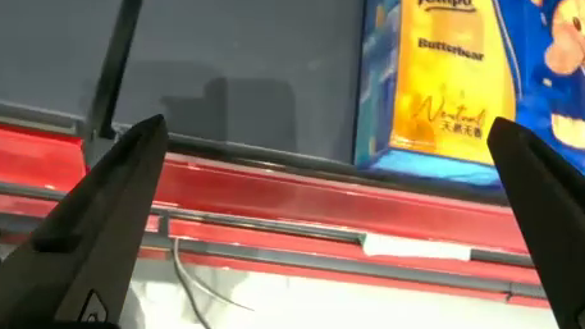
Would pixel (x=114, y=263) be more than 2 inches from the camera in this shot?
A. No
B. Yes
B
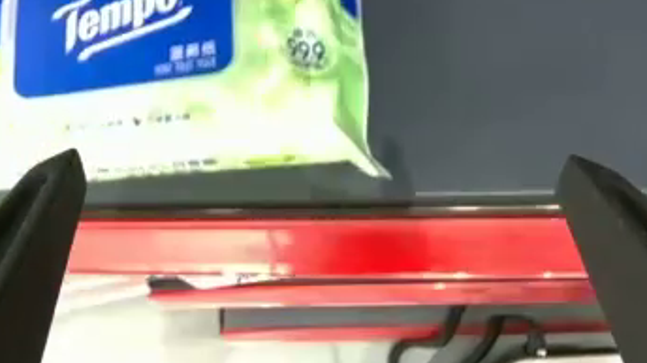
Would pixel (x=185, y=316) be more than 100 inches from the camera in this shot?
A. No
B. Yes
A
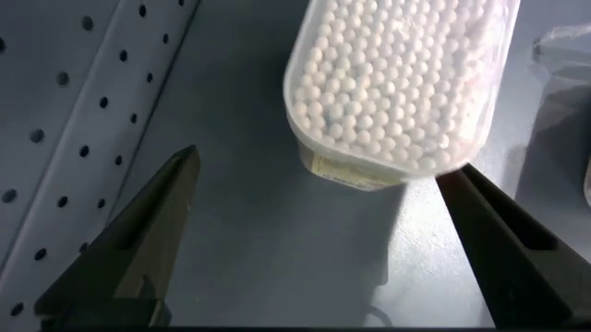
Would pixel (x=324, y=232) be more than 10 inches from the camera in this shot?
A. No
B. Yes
A
